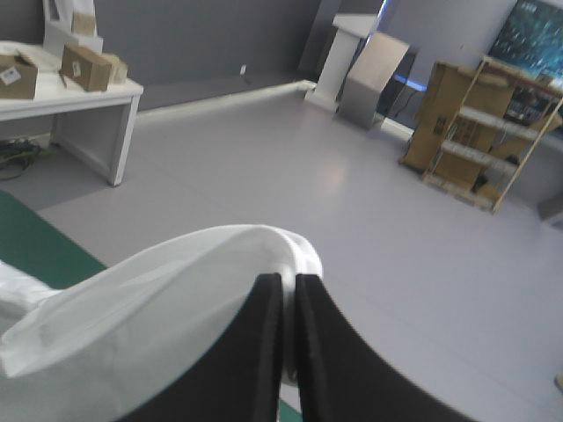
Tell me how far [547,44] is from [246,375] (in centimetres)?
500.3

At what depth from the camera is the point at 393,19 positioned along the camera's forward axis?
4880 millimetres

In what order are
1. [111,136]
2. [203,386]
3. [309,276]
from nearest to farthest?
1. [203,386]
2. [309,276]
3. [111,136]

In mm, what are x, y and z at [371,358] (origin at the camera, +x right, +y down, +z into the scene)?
(16, 30, 78)

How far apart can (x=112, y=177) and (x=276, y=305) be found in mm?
2476

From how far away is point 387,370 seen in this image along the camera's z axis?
0.072 metres

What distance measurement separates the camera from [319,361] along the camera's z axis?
0.251 ft

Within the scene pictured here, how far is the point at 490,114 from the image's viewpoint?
369.5 cm

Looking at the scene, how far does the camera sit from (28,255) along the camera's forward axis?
0.856 m

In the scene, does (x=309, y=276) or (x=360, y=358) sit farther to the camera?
(x=309, y=276)

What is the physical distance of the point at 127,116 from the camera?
223.9 centimetres

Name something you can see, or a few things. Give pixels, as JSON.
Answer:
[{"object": "cover", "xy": [176, 299]}, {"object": "T-shirt", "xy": [159, 308]}]

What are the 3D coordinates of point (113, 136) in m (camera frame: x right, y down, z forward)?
(-0.895, -0.289, 2.338)

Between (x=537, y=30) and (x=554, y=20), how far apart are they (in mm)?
151

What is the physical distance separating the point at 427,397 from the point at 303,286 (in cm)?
4.7

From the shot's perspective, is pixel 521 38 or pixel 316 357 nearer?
pixel 316 357

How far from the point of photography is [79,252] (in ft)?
2.994

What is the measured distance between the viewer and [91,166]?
8.020 ft
